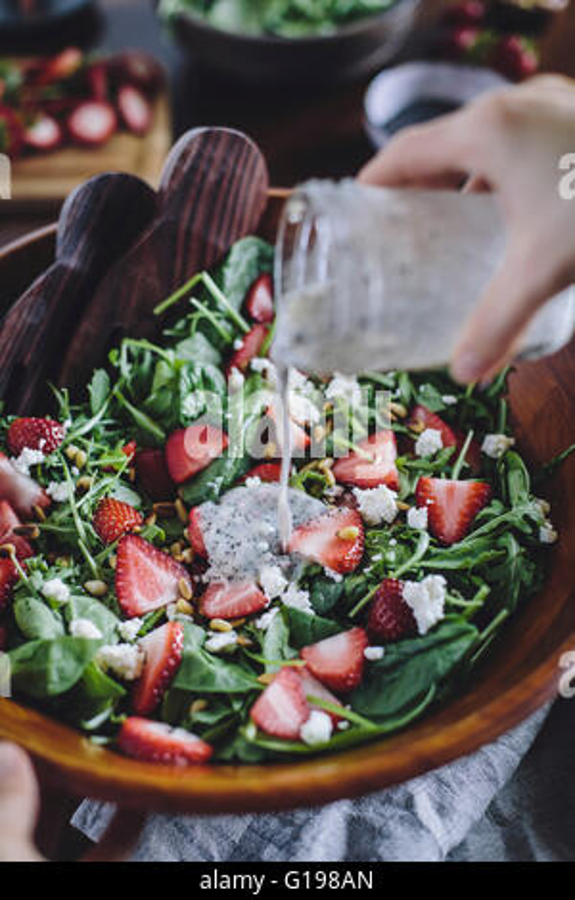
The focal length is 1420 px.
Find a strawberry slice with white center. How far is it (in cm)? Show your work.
Pixel: (161, 743)
Opposite edges: (119, 734), (211, 755)
Size in the image = sqrt((211 - 119)**2 + (755 - 734)**2) = 94 px
Real size ~ 4.6 cm
Distance = focal length * real size / size in the image = 1420 * 4.6 / 94 = 69.5 cm
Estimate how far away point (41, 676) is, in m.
0.707
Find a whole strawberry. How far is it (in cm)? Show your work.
Pixel: (390, 613)
Opposite edges: (388, 579), (391, 642)
Size in the image = sqrt((391 - 388)**2 + (642 - 579)**2) = 63 px
Real size ~ 3.3 cm
Distance = focal length * real size / size in the image = 1420 * 3.3 / 63 = 74.4 cm
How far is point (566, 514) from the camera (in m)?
0.780
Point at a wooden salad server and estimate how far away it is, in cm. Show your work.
Pixel: (175, 240)
Opposite edges: (66, 383), (250, 140)
Size in the image = sqrt((250 - 66)**2 + (383 - 140)**2) = 305 px
Real size ~ 18.5 cm
Distance = focal length * real size / size in the image = 1420 * 18.5 / 305 = 86.1 cm
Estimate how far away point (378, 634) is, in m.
0.744
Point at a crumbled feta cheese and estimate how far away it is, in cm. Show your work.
Pixel: (426, 600)
Opposite edges: (424, 632), (428, 575)
Size in the image = sqrt((428 - 424)**2 + (632 - 575)**2) = 57 px
Real size ~ 3.0 cm
Distance = focal length * real size / size in the image = 1420 * 3.0 / 57 = 74.7 cm
